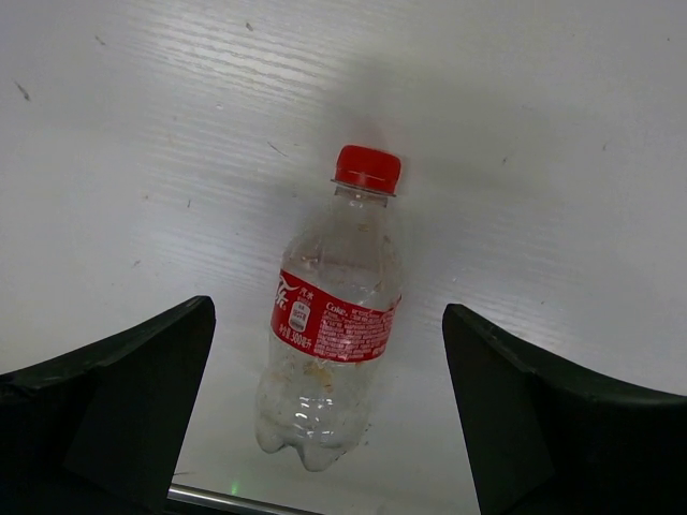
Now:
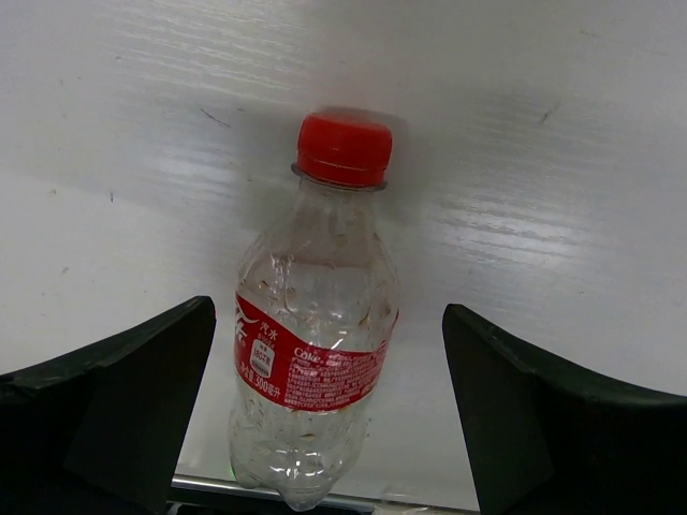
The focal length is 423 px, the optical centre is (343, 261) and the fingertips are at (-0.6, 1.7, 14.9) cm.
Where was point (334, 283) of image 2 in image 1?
[357, 259]
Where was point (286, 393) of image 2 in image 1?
[316, 343]
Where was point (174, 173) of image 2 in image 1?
[242, 187]
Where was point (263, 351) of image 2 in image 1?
[301, 309]
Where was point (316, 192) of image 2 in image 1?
[347, 197]
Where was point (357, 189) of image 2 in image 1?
[377, 192]
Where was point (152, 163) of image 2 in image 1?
[226, 179]
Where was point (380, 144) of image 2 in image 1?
[393, 164]
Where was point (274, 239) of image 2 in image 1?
[314, 229]
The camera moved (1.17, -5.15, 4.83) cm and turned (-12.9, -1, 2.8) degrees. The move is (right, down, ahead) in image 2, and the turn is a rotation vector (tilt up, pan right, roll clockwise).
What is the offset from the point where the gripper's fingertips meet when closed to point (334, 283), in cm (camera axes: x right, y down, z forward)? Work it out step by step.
Match in image 1: (357, 259)
Lens distortion: small
Corrected for the turn = (357, 259) rotated by (12.9, 1, -2.8) degrees = (362, 161)
Shift in y = 161 − 283 = -122 px
Pixels from centre = 161 − 261 = -100 px
Depth = (focal length × move down − pixels from centre × move ahead) ÷ shift = (423 × (-5.15) − (-100) × 4.83) ÷ (-122) = (-2178.45 − (-483)) ÷ (-122) = -1695.45 ÷ (-122) = 13.9 cm
Right of the camera = (x − centre x) × depth ÷ focal length = (334 − 343) × 13.9 ÷ 423 = -0.3 cm
Down from the camera = (y − centre y) × depth ÷ focal length = (283 − 261) × 13.9 ÷ 423 = 0.7 cm
Offset = (right, down, depth) − fingertips = (-0.3, 0.7, 13.9) − (-0.6, 1.7, 14.9) = (0.3, -1.0, -1.0) cm
Would the fingertips close on that exact spot? maybe
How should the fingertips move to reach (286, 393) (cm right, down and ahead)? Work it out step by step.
Match in image 1: (316, 343)
Lens distortion: small
Corrected for the turn = (316, 343) rotated by (12.9, 1, -2.8) degrees = (326, 248)
Shift in y = 248 − 393 = -145 px
Pixels from centre = 248 − 261 = -13 px
Depth = (focal length × move down − pixels from centre × move ahead) ÷ shift = (423 × (-5.15) − (-13) × 4.83) ÷ (-145) = (-2178.45 − (-62.79)) ÷ (-145) = -2115.66 ÷ (-145) = 14.6 cm
Right of the camera = (x − centre x) × depth ÷ focal length = (286 − 343) × 14.6 ÷ 423 = -2.0 cm
Down from the camera = (y − centre y) × depth ÷ focal length = (393 − 261) × 14.6 ÷ 423 = 4.6 cm
Offset = (right, down, depth) − fingertips = (-2.0, 4.6, 14.6) − (-0.6, 1.7, 14.9) = (-1.4, 2.9, -0.3) cm
Would the fingertips close on that exact spot? maybe
